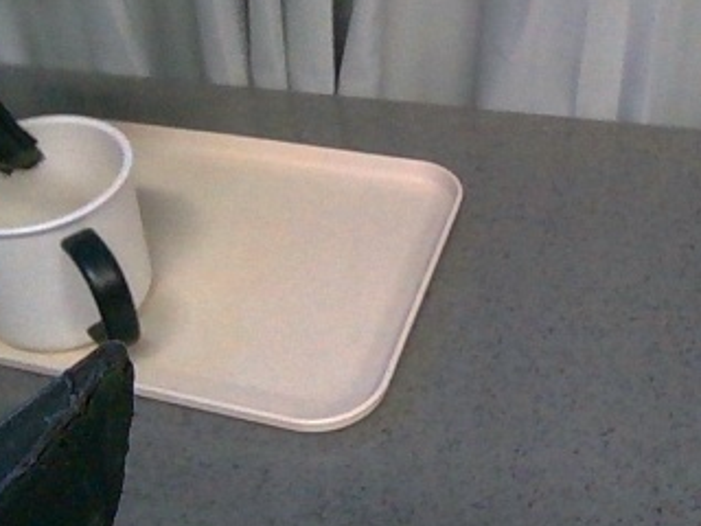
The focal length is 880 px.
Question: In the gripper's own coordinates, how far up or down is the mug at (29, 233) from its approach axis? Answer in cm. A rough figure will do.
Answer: 15 cm down

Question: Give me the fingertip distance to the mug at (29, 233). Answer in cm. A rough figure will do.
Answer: 34 cm

